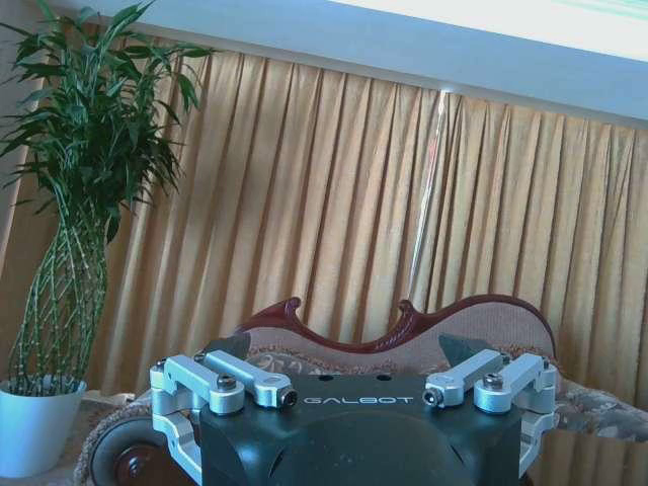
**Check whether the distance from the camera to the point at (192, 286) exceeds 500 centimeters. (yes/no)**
No

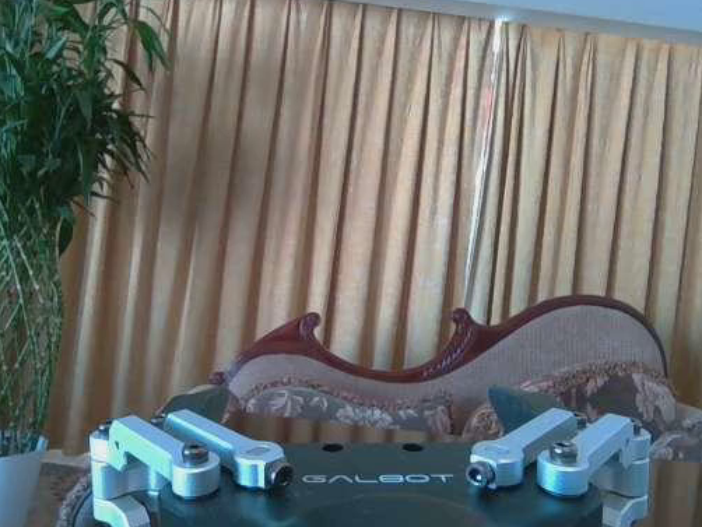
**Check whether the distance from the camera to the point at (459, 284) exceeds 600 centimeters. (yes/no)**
No

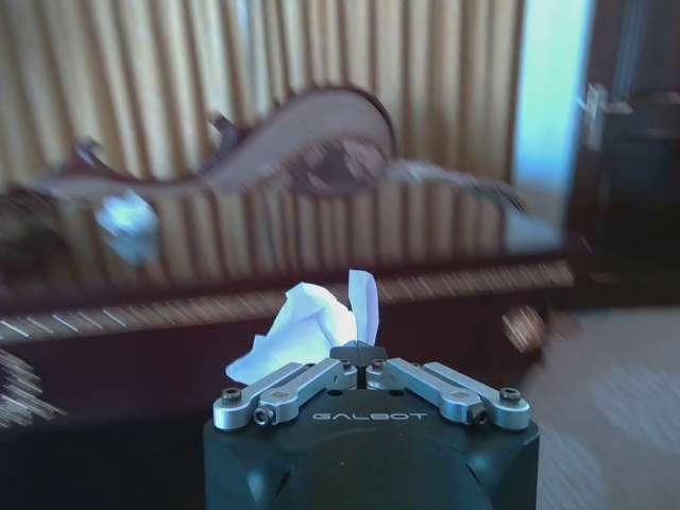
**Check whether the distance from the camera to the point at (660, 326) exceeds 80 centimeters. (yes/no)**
Yes

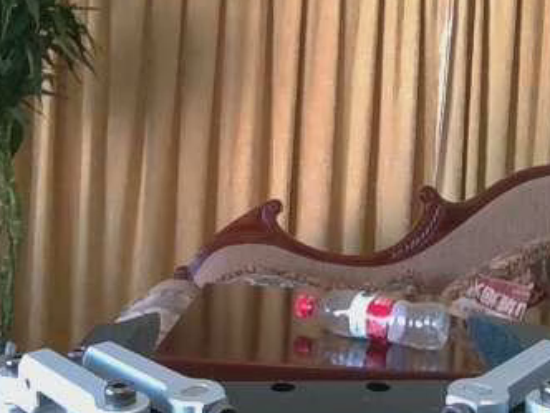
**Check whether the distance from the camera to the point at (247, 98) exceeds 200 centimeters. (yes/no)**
Yes

